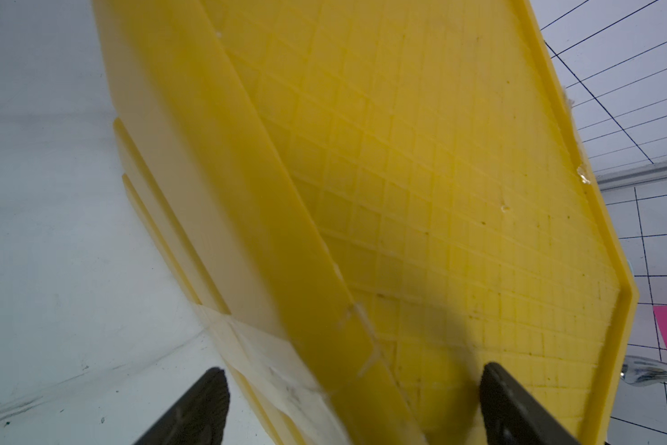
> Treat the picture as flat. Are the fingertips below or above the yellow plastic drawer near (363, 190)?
below
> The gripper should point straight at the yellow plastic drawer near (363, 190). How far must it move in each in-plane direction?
right 0.5 cm / up 5.3 cm
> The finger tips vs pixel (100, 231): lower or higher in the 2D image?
lower
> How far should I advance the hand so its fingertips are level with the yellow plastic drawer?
1.4 cm
